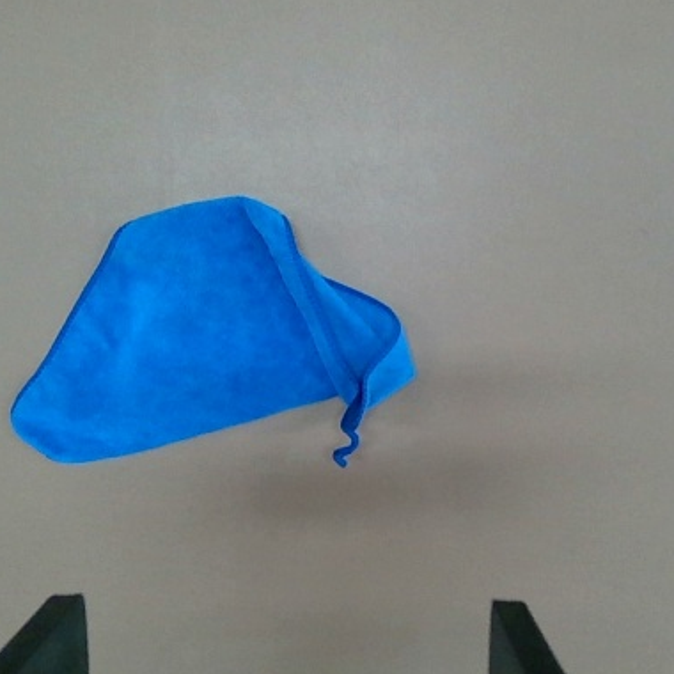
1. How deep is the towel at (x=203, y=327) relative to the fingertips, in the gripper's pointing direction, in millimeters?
Roughly 393mm.
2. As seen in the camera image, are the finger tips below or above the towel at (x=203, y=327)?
The finger tips appear below the towel at (x=203, y=327) in the camera image.
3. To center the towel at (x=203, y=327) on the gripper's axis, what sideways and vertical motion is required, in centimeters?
Go 9.4cm to the left and 4.4cm up.
